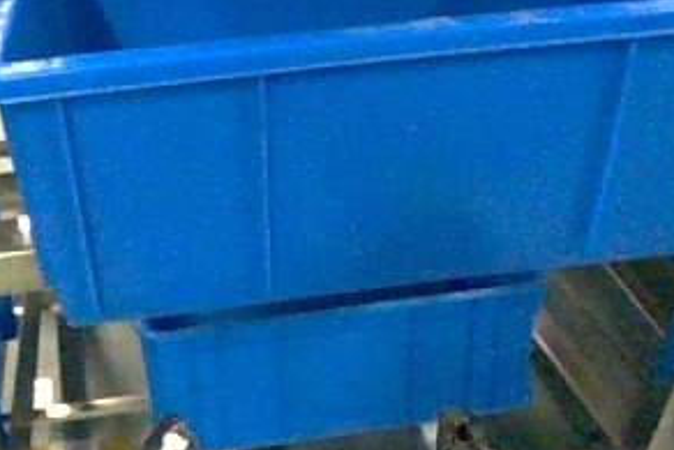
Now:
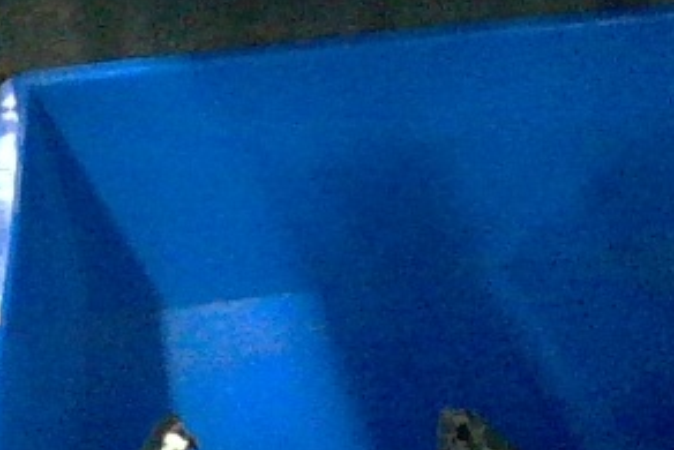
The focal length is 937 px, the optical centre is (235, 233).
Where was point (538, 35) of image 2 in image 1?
out of view
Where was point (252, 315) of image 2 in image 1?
hidden
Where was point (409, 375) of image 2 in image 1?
hidden
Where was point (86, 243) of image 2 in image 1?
[81, 24]
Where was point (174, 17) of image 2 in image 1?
out of view
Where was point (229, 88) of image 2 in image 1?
out of view
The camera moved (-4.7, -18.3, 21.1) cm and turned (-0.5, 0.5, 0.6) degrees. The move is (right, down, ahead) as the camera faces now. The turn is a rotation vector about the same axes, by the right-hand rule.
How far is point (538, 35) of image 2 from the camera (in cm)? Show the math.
Same point in image 1: out of view, so can't triangulate
Estimated depth ~ 53.1 cm
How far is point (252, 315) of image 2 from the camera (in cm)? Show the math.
Same point in image 1: hidden, so can't triangulate
Estimated depth ~ 58.8 cm
